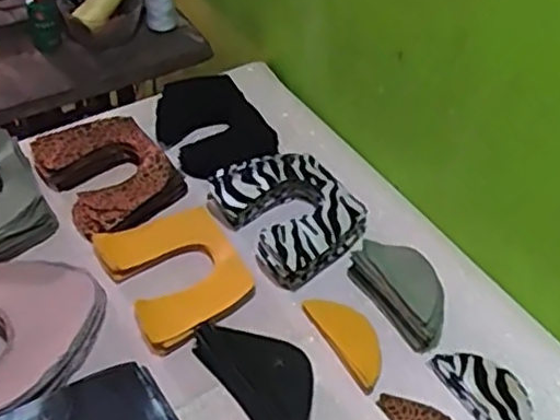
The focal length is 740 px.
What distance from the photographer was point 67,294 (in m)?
0.707

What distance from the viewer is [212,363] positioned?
2.332 ft

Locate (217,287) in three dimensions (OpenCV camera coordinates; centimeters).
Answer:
(-6.5, 7.9, 76.1)

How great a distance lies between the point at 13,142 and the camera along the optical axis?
2.805 feet

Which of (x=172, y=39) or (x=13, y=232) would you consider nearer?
(x=13, y=232)

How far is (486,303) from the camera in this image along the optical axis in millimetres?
794

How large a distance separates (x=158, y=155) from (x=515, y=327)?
444 millimetres

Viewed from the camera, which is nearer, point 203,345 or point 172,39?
point 203,345

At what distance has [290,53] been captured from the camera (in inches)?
41.82

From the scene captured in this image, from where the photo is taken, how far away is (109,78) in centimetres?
107.8

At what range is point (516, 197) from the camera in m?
0.718

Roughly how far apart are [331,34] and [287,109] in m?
0.115

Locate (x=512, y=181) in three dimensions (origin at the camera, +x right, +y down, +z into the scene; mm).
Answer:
(225, -29, 717)

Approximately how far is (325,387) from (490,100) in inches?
12.54

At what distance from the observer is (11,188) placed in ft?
2.720

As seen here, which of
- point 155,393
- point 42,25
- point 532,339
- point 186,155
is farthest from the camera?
point 42,25

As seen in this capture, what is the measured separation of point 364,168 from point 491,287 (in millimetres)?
207

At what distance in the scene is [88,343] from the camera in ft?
2.350

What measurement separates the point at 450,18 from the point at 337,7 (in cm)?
21.2

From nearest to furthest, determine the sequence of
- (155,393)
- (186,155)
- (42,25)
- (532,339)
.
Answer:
(155,393), (532,339), (186,155), (42,25)

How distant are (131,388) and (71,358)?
7.0 centimetres

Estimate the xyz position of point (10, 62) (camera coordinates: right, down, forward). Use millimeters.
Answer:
(-402, -219, 1078)

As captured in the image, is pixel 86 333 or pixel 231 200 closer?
pixel 86 333
